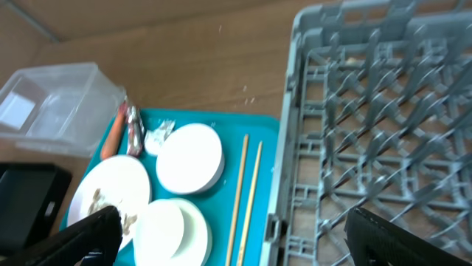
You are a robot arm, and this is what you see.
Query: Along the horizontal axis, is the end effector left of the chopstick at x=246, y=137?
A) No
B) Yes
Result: B) Yes
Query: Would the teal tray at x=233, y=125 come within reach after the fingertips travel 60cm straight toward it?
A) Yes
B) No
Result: A) Yes
